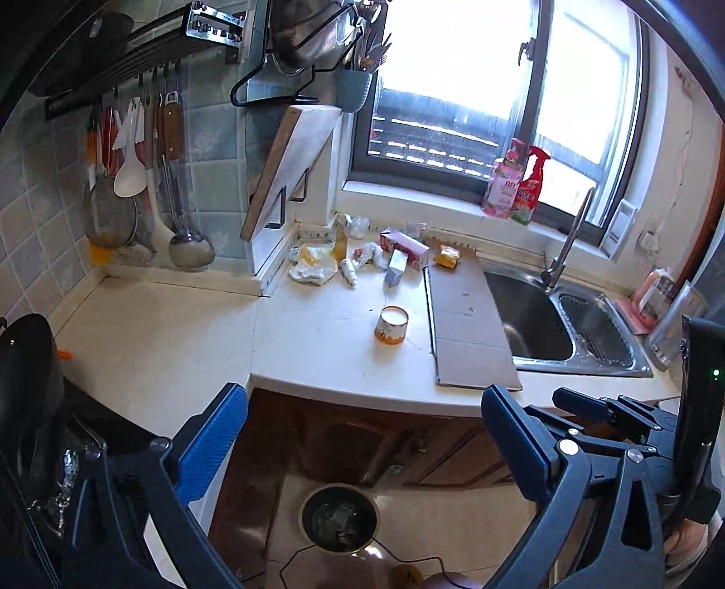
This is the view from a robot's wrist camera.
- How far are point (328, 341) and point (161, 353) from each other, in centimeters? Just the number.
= 30.6
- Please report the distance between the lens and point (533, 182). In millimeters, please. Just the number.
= 682
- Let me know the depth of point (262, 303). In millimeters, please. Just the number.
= 521
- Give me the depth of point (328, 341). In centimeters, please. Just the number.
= 47.2
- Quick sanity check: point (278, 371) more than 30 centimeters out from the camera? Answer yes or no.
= Yes.
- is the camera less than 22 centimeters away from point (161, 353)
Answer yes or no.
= No.
